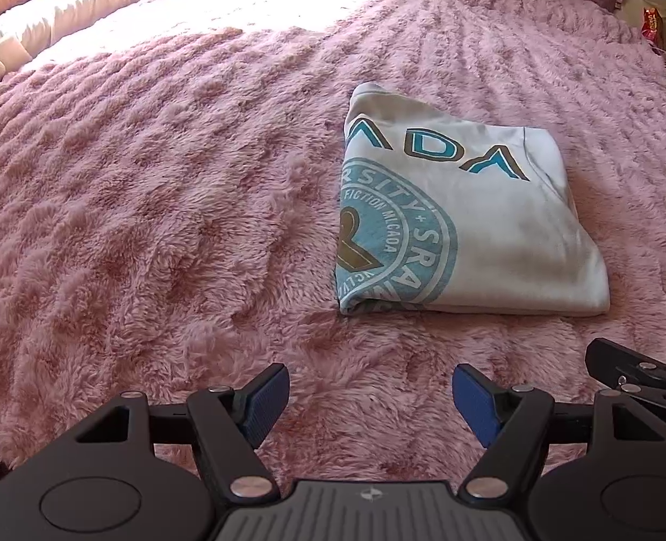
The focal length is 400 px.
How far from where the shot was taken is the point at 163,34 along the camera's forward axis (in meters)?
0.746

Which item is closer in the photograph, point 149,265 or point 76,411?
point 76,411

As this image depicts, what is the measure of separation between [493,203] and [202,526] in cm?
35.7

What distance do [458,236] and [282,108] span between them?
0.311 metres

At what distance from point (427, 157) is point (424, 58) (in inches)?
16.11

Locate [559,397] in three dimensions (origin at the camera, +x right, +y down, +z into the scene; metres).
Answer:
(0.168, 0.096, 0.256)

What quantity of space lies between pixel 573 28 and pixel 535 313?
5.075 feet

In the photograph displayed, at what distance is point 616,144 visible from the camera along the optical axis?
523 mm

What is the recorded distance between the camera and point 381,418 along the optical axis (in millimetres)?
249

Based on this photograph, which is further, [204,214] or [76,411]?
[204,214]

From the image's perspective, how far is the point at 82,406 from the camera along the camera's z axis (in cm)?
23.3

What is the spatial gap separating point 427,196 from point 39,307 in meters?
0.364

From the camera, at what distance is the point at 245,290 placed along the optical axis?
0.313m

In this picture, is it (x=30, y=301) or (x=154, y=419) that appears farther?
(x=30, y=301)

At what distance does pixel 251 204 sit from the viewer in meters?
0.381

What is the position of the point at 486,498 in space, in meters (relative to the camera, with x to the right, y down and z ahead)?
(0.024, 0.038, 0.055)

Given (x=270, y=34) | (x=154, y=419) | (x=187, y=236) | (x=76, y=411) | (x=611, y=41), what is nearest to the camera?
(x=154, y=419)

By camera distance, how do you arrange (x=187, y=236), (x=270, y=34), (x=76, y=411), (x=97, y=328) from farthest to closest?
(x=270, y=34), (x=187, y=236), (x=97, y=328), (x=76, y=411)

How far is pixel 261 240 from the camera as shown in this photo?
34.6cm

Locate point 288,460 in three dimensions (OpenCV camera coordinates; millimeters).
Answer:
(-30, 117, 229)

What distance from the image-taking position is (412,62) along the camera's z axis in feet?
2.133

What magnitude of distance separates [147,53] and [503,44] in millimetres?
845

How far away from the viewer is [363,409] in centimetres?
25.4
